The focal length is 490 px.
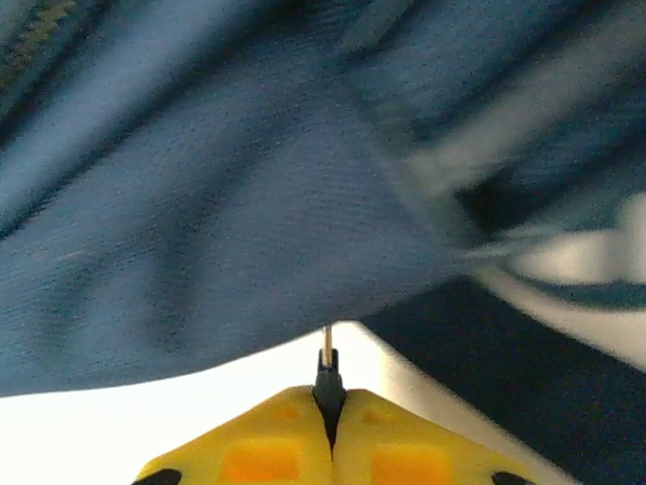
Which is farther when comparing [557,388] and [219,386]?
[219,386]

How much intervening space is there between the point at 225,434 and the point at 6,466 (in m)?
0.140

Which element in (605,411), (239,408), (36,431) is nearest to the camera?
(605,411)

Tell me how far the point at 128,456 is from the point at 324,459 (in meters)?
0.103

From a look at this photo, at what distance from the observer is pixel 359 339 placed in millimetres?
116

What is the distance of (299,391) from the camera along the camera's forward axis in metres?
0.090

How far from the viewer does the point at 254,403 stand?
0.418ft

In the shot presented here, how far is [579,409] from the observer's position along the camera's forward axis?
97 millimetres

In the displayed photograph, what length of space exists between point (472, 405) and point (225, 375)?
0.064m

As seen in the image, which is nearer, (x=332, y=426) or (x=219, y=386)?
(x=332, y=426)

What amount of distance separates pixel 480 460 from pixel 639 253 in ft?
0.183

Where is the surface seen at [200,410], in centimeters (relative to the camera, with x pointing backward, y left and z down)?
(-13.4, 3.3, 4.6)

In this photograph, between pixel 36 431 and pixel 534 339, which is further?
pixel 36 431

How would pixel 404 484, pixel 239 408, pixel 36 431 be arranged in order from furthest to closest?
pixel 36 431
pixel 239 408
pixel 404 484

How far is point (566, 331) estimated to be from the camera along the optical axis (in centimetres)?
9.9

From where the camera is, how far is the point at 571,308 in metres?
0.098

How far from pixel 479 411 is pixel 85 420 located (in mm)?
119

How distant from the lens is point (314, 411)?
0.081m

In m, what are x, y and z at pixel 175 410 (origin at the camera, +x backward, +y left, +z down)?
(-0.137, 0.041, 0.047)

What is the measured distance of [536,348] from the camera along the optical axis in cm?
10.1

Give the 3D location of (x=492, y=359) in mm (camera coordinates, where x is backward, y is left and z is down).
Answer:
(-104, -36, 25)

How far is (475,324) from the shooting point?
0.345 ft
